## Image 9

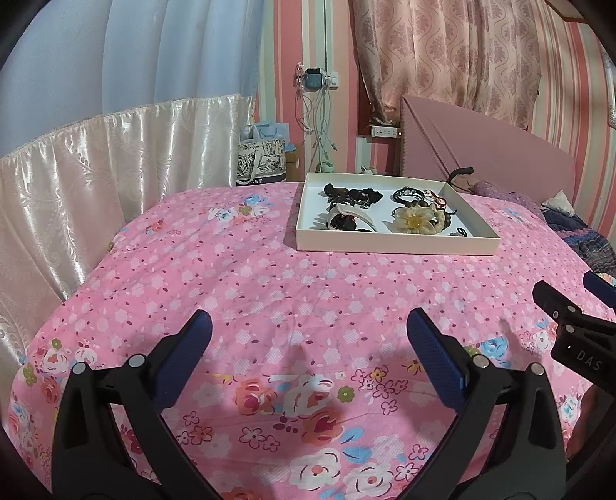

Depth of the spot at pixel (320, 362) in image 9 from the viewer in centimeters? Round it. 19 centimeters
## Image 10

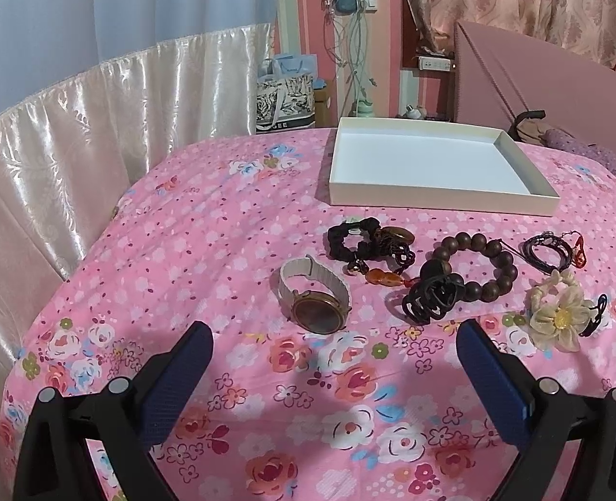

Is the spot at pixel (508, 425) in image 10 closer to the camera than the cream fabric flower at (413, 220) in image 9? yep
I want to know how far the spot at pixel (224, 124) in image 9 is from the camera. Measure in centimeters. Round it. 65 centimeters
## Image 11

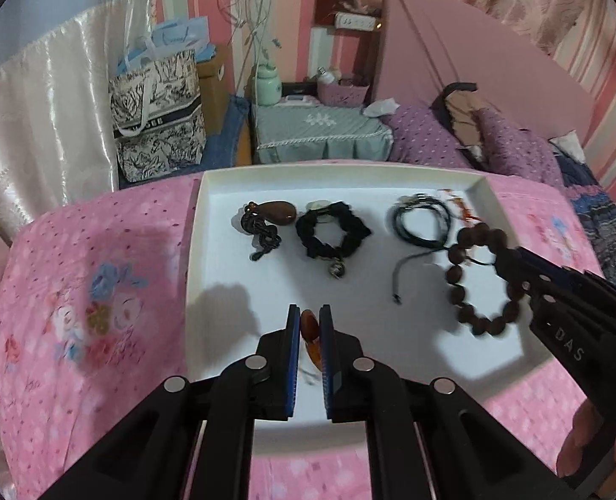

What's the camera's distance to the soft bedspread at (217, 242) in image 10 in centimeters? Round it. 34 centimeters
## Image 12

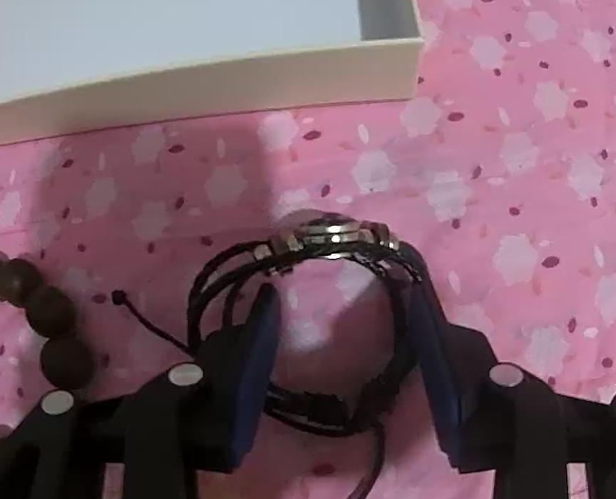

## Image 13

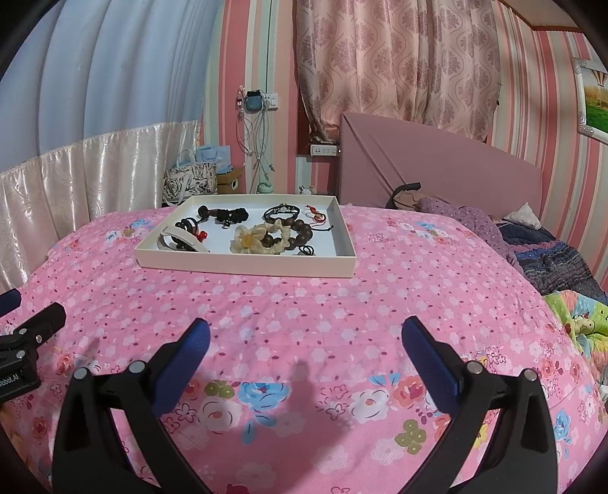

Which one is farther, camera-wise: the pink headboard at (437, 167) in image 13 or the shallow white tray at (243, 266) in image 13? the pink headboard
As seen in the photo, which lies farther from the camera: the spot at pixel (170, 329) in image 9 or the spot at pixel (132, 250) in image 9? the spot at pixel (132, 250) in image 9
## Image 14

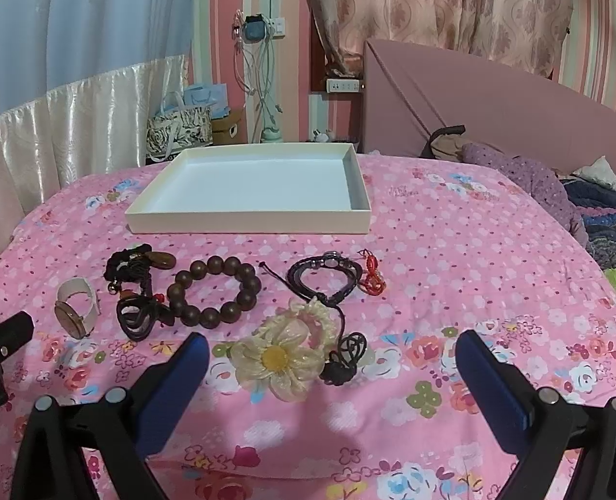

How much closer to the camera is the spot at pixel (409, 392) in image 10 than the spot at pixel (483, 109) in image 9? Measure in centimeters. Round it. 82 centimeters
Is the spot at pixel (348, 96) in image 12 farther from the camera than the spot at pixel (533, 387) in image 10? yep
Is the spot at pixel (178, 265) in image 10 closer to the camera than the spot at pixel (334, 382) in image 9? nope
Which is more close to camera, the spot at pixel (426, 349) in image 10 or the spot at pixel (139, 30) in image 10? the spot at pixel (426, 349) in image 10
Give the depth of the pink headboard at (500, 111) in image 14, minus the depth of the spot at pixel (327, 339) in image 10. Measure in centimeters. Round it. 87 centimeters
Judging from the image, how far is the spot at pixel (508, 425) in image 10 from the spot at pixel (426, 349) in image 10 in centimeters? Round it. 17 centimeters
